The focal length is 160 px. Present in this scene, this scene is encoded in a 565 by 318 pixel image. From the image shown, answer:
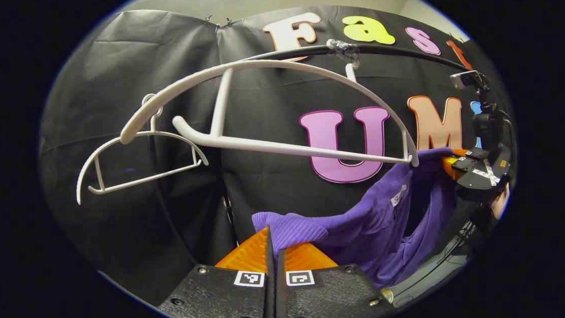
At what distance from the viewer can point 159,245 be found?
0.296 m

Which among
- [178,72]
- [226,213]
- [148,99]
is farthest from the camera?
[226,213]

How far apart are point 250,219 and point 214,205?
0.514 ft

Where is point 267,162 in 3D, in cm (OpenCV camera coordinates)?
(-5.4, 1.3, 56.4)

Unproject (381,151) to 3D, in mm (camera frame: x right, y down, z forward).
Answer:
(333, -25, 470)

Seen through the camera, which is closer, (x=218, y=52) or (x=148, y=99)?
(x=148, y=99)

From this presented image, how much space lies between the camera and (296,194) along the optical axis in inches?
21.67

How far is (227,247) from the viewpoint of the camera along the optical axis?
523 mm

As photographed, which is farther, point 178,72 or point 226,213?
point 226,213

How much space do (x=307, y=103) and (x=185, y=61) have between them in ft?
1.656

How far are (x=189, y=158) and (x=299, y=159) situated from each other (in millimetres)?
368

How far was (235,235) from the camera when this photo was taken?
579mm

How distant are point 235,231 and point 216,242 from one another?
120 mm

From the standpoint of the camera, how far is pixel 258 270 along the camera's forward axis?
0.071 metres

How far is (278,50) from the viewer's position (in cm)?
51.5

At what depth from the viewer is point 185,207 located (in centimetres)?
42.0

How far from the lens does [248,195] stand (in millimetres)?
583
